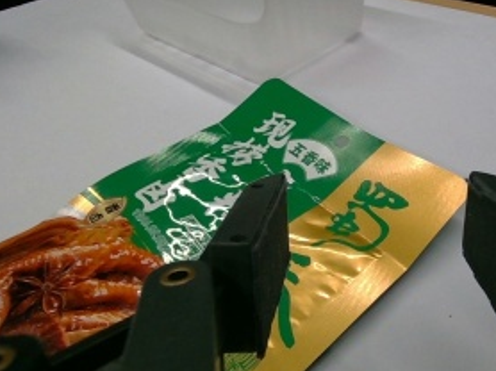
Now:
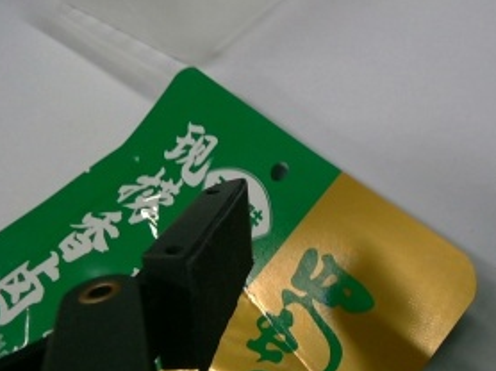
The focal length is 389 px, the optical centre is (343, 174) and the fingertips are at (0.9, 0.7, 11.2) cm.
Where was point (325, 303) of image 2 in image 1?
[377, 206]
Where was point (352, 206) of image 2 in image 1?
[393, 158]
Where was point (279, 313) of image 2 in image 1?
[345, 213]
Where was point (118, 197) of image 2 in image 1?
[222, 150]
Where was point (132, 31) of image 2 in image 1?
[216, 57]
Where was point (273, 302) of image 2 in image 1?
[342, 208]
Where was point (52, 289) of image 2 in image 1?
[181, 197]
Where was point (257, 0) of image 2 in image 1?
[314, 49]
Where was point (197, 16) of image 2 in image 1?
[279, 50]
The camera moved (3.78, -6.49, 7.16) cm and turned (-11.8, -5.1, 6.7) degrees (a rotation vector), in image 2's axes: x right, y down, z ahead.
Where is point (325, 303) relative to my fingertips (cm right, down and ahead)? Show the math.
In image 1: (377, 206)
Lens distortion: small
Without the rotation = (377, 206) rotated by (11.8, 5.1, -6.7) degrees = (411, 119)
Disparity in y = 119 − 303 = -184 px
Pixels from centre = 119 − 174 = -55 px
Depth = (focal length × move down − pixels from centre × move ahead) ÷ disparity = (389 × (-6.49) − (-55) × 7.16) ÷ (-184) = (-2524.61 − (-393.8)) ÷ (-184) = -2130.81 ÷ (-184) = 11.6 cm
Right of the camera = (x − centre x) × depth ÷ focal length = (325 − 343) × 11.6 ÷ 389 = -0.5 cm
Down from the camera = (y − centre y) × depth ÷ focal length = (303 − 174) × 11.6 ÷ 389 = 3.8 cm
Offset = (right, down, depth) − fingertips = (-0.5, 3.8, 11.6) − (0.9, 0.7, 11.2) = (-1.4, 3.1, 0.4) cm
Between the fingers? no
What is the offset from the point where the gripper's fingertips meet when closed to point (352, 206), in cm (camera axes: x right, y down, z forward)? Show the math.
In image 1: (393, 158)
Lens distortion: small
Without the rotation = (393, 158) rotated by (11.8, 5.1, -6.7) degrees = (424, 67)
Disparity in y = 67 − 206 = -139 px
Pixels from centre = 67 − 174 = -107 px
Depth = (focal length × move down − pixels from centre × move ahead) ÷ disparity = (389 × (-6.49) − (-107) × 7.16) ÷ (-139) = (-2524.61 − (-766.12)) ÷ (-139) = -1758.49 ÷ (-139) = 12.7 cm
Right of the camera = (x − centre x) × depth ÷ focal length = (352 − 343) × 12.7 ÷ 389 = 0.3 cm
Down from the camera = (y − centre y) × depth ÷ focal length = (206 − 174) × 12.7 ÷ 389 = 1.0 cm
Offset = (right, down, depth) − fingertips = (0.3, 1.0, 12.7) − (0.9, 0.7, 11.2) = (-0.6, 0.3, 1.5) cm
Between the fingers? maybe
